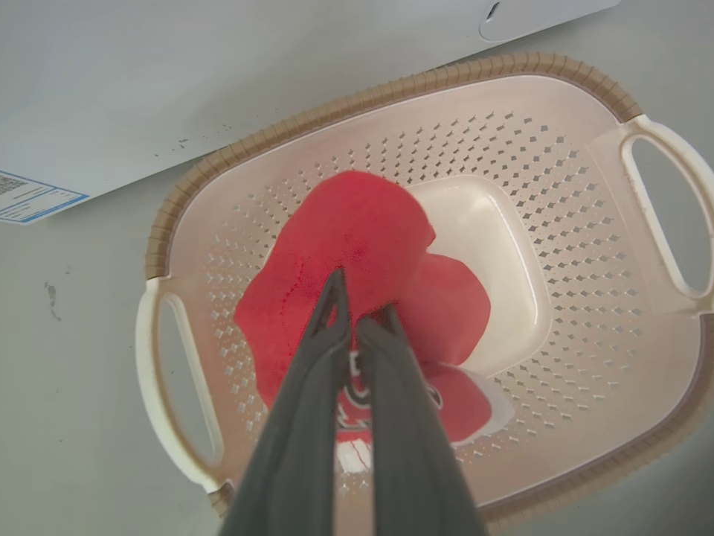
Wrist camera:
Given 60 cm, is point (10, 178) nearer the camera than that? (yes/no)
yes
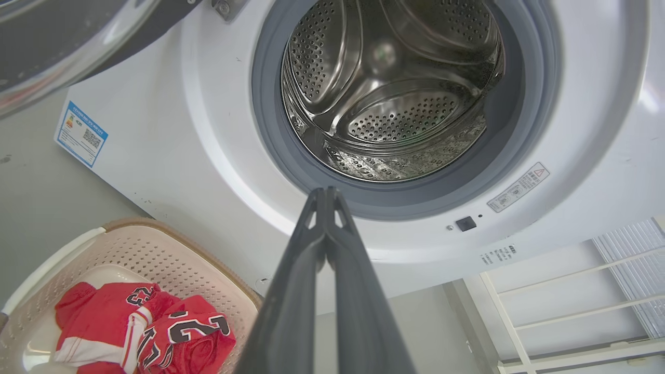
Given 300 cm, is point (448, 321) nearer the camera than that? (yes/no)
yes
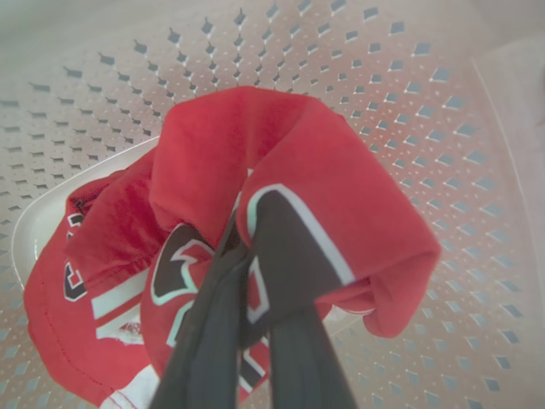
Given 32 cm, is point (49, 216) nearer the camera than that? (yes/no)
yes
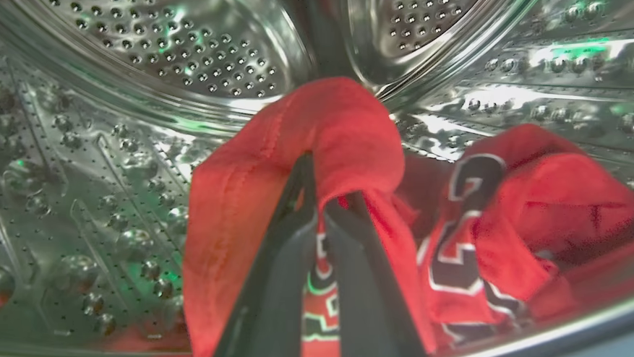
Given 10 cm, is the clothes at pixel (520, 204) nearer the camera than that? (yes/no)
no
